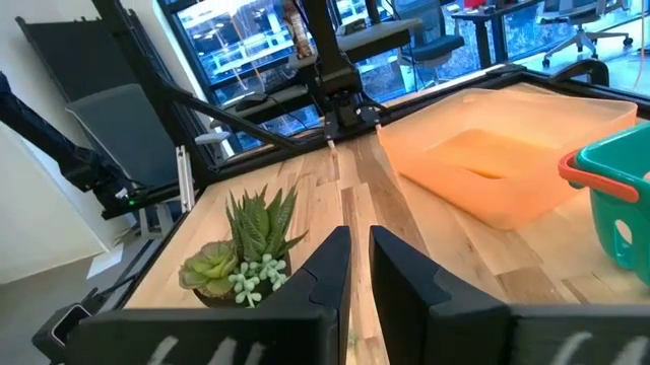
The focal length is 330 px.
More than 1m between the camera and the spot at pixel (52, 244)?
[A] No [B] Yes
B
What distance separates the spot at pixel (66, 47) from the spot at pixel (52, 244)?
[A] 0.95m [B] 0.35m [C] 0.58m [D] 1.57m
D
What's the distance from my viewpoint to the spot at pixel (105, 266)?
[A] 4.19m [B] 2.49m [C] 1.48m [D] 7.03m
B
